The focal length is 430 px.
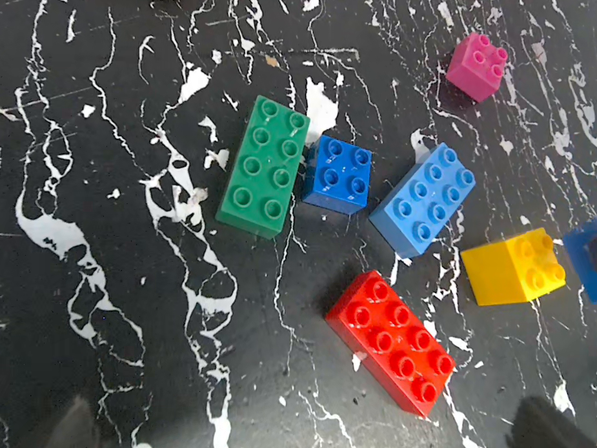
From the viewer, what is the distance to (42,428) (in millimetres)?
86

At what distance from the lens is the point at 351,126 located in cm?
26.2

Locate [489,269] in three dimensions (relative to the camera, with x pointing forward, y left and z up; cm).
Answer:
(25.3, -11.1, -2.4)

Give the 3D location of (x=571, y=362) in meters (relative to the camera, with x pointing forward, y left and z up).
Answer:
(0.282, -0.174, -0.081)

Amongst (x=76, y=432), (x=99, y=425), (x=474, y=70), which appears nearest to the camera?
(x=76, y=432)

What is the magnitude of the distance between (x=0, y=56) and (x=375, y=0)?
22.8 cm

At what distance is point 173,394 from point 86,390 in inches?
1.38

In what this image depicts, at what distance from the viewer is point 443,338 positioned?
0.834ft

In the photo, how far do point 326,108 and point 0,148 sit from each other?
16.8cm

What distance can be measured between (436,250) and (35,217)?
21.4 cm

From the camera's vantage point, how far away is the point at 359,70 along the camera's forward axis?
274 millimetres

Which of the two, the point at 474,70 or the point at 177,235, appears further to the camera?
the point at 474,70

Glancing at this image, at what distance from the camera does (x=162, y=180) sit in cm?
21.8

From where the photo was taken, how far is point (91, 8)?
0.222m

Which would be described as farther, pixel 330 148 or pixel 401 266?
pixel 401 266

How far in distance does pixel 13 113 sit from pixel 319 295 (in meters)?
0.170

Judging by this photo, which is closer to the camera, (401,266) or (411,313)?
(411,313)

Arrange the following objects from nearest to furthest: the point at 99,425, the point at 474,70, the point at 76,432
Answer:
the point at 76,432 → the point at 99,425 → the point at 474,70

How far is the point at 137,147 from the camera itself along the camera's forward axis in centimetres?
21.7

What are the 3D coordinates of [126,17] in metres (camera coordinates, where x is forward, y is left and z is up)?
(0.228, 0.094, 0.106)

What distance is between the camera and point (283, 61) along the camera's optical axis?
25.6cm

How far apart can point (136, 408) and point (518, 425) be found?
6.10 inches

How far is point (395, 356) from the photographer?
219 mm
